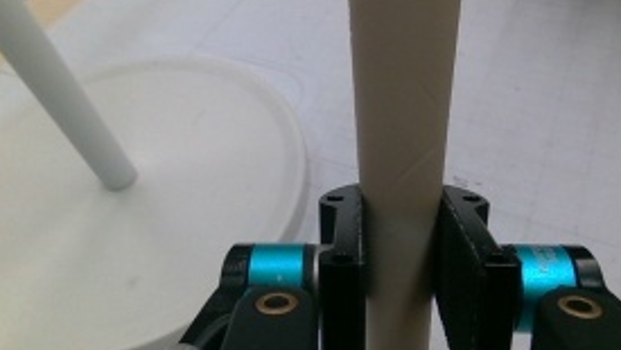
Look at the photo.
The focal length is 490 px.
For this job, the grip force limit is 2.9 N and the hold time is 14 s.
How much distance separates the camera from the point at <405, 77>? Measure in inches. 3.1
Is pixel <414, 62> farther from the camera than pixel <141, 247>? nope
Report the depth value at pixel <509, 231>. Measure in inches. 9.6
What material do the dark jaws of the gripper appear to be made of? Black plastic
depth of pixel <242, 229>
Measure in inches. 9.9
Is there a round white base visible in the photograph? Yes, a round white base is visible on the left side.
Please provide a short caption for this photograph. Gripper holding an upright pale rod
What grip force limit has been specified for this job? The specified grip force limit is 2.9 N.
